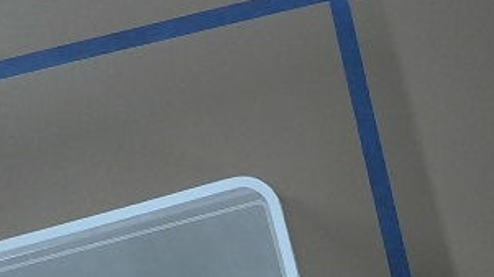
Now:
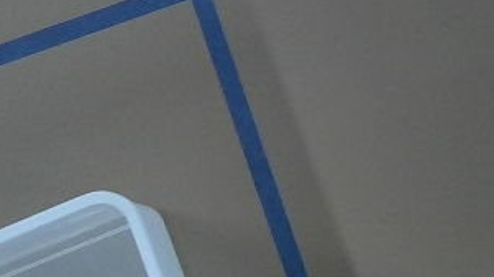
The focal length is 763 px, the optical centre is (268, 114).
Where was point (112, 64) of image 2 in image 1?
[250, 54]
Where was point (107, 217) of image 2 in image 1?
[235, 194]
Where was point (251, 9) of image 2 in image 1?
[385, 15]
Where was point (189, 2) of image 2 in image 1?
[327, 4]
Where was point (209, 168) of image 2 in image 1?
[328, 160]
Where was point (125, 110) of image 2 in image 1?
[257, 98]
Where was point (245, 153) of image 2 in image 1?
[364, 150]
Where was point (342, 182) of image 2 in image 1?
[452, 189]
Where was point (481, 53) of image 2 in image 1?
out of view
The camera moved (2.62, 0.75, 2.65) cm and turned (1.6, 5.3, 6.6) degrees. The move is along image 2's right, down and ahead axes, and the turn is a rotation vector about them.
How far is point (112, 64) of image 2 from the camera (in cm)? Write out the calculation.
In image 1: (250, 54)
Lens distortion: small
Without the rotation = (250, 54) rotated by (-1.6, -5.3, -6.6) degrees = (174, 82)
Disparity in x = 174 - 112 = 62 px
Pixels from centre = 174 - 268 = -94 px
Depth = (focal length × move right - pixels from centre × move ahead) / disparity = (763 × 2.62 - (-94) × 2.65) / 62 = (1999.06 - (-249.1)) / 62 = 2248.16 / 62 = 36.3 cm
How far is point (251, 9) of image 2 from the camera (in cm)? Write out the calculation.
In image 1: (385, 15)
Lens distortion: small
Without the rotation = (385, 15) rotated by (-1.6, -5.3, -6.6) degrees = (303, 29)
Disparity in x = 303 - 251 = 52 px
Pixels from centre = 303 - 268 = 35 px
Depth = (focal length × move right - pixels from centre × move ahead) / disparity = (763 × 2.62 - 35 × 2.65) / 52 = (1999.06 - 92.75) / 52 = 1906.31 / 52 = 36.7 cm
